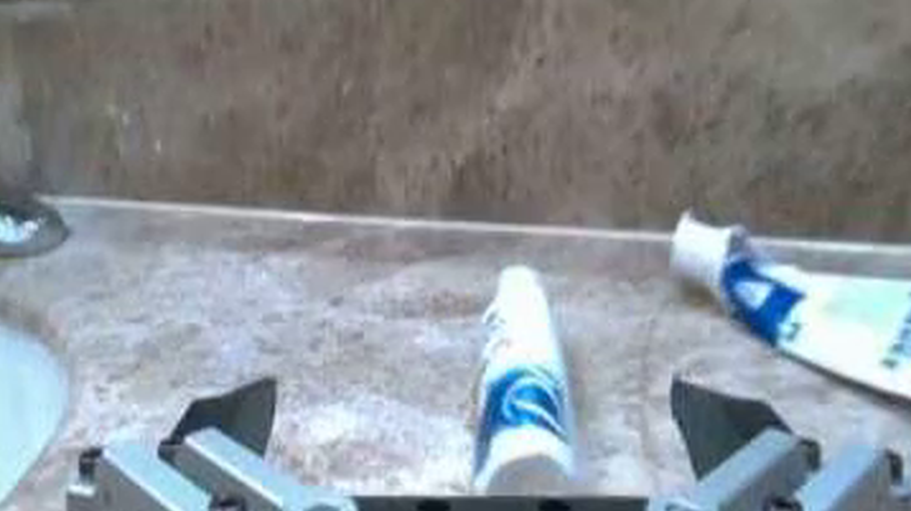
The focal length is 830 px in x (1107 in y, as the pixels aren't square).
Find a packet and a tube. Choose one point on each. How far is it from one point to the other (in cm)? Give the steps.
Packet: at (861, 319), depth ≈ 38.4 cm
Tube: at (517, 372), depth ≈ 33.0 cm
Difference across the image ≈ 16.6 cm
Depth difference = 38.4 - 33.0 = 5.4 cm
Total distance = sqrt(difference across the image^2 + depth difference^2) = sqrt(16.6^2 + 5.4^2) = 17.5 cm
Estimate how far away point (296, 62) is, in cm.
57.2
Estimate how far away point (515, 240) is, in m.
0.53
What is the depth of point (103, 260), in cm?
57.2
